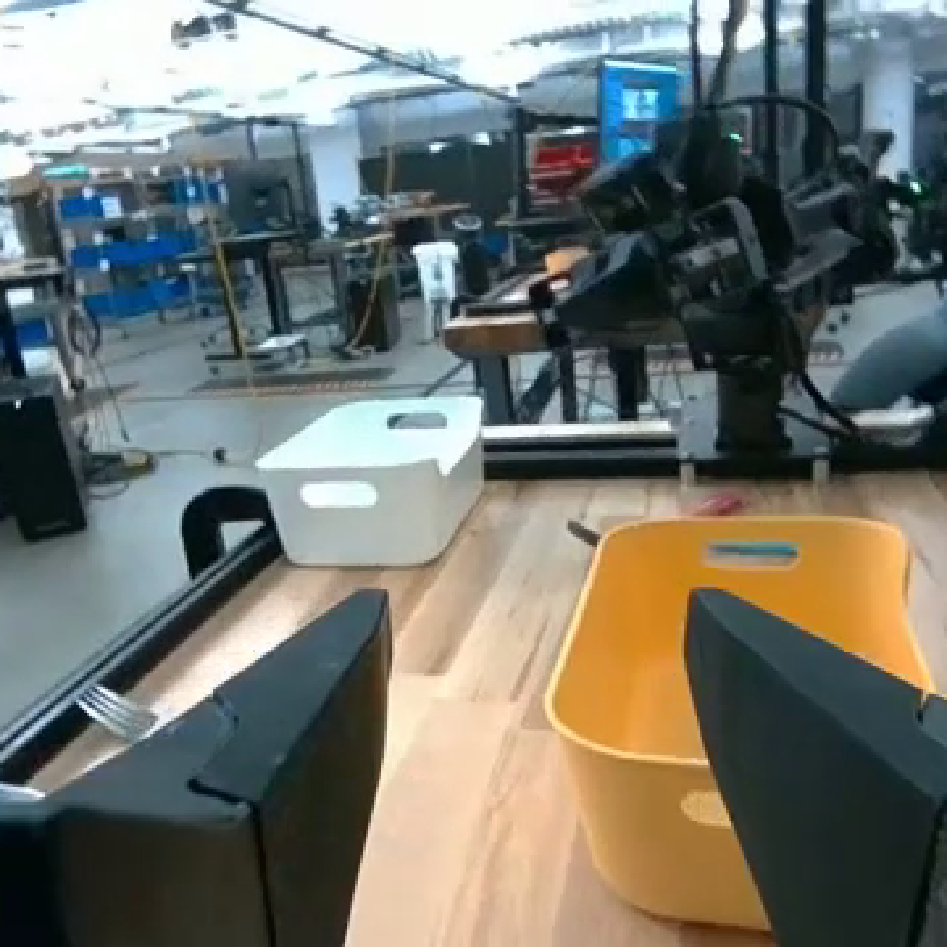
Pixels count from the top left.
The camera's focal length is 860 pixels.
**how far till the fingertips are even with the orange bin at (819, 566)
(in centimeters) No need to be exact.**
Close to 29 centimeters.

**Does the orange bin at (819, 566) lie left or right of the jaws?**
Should be right.

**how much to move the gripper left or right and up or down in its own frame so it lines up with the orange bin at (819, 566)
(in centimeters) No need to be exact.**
You'd move 16 centimeters right and 13 centimeters down.

